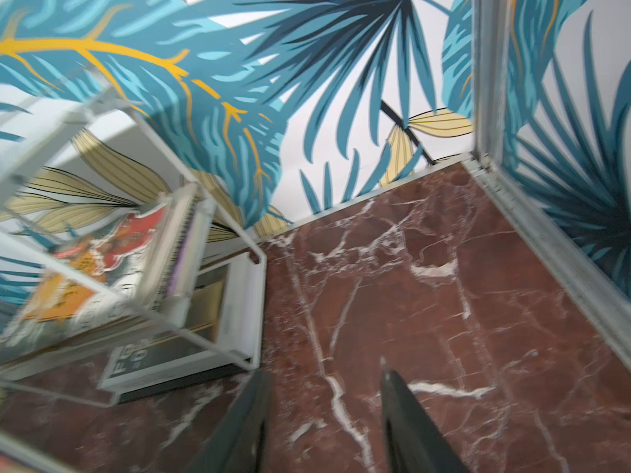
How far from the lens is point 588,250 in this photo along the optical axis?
1.182 feet

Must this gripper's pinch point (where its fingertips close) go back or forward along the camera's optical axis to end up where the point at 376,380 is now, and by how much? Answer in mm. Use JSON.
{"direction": "forward", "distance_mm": 247}

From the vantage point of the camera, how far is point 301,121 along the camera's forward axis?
1.537 ft

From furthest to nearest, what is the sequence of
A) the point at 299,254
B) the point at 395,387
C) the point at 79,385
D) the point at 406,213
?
1. the point at 79,385
2. the point at 299,254
3. the point at 406,213
4. the point at 395,387

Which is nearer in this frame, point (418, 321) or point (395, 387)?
point (395, 387)

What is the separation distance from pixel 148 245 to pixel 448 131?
52.9 centimetres

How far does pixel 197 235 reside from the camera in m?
0.372

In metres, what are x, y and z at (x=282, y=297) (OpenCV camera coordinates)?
(-0.059, 0.102, 0.484)

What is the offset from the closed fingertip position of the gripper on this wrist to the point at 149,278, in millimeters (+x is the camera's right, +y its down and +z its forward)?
(-184, -6, 201)

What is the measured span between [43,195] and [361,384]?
0.651 metres

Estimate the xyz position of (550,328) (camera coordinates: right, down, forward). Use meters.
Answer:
(0.271, 0.099, 0.298)

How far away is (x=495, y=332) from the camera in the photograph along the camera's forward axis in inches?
12.54

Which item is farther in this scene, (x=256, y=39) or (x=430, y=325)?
(x=256, y=39)

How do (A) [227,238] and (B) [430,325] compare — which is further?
(A) [227,238]

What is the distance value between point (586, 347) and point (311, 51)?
0.491 metres

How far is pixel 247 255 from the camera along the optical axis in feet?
1.652

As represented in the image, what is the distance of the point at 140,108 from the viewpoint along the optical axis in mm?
434

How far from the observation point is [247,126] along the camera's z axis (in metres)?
0.465

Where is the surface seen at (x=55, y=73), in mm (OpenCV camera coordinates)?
(-376, -221, 393)

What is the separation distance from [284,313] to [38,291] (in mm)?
354

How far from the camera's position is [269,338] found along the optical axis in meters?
0.444

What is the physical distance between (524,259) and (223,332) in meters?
0.445

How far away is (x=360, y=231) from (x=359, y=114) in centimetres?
19.6

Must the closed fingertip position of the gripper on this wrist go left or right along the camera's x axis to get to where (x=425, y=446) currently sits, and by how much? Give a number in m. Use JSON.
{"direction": "right", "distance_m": 0.022}

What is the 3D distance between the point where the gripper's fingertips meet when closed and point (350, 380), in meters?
0.295

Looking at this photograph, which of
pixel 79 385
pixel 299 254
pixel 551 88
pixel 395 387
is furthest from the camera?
pixel 79 385

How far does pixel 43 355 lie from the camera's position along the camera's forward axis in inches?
12.44
